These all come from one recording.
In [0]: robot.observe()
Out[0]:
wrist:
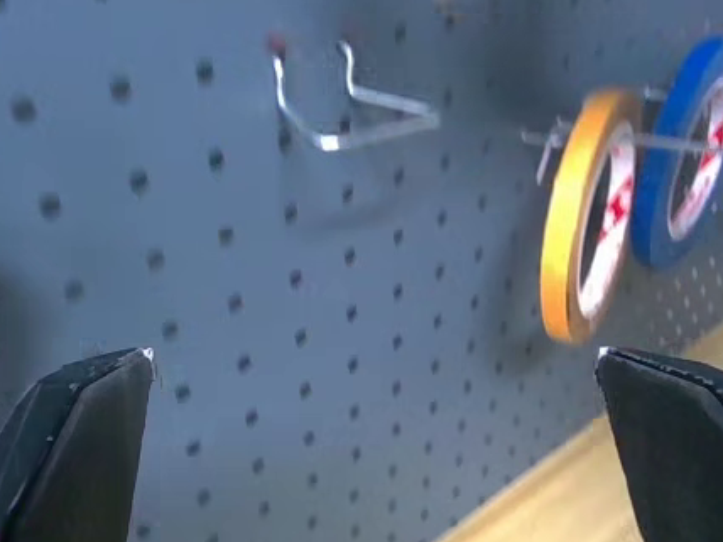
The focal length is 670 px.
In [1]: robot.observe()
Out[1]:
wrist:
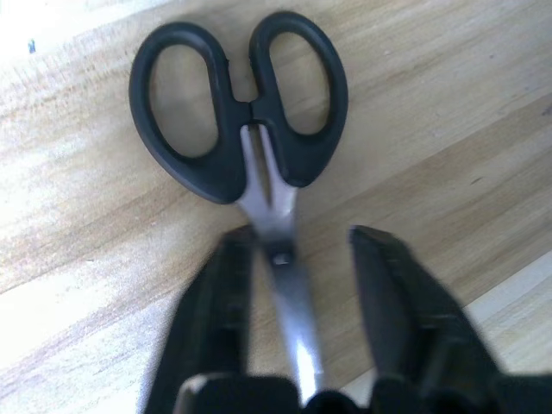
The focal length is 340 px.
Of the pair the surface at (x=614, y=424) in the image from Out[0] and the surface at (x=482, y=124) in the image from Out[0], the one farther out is the surface at (x=482, y=124) in the image from Out[0].
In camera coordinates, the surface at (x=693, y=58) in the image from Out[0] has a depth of 0.327 m.
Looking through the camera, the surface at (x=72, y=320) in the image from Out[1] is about 0.102 m away.
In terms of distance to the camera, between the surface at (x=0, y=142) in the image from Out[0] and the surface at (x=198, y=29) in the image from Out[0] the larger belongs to the surface at (x=198, y=29) in the image from Out[0].
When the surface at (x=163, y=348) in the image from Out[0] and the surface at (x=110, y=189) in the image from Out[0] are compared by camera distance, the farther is the surface at (x=163, y=348) in the image from Out[0].
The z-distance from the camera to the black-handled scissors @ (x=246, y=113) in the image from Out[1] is 0.106 m.
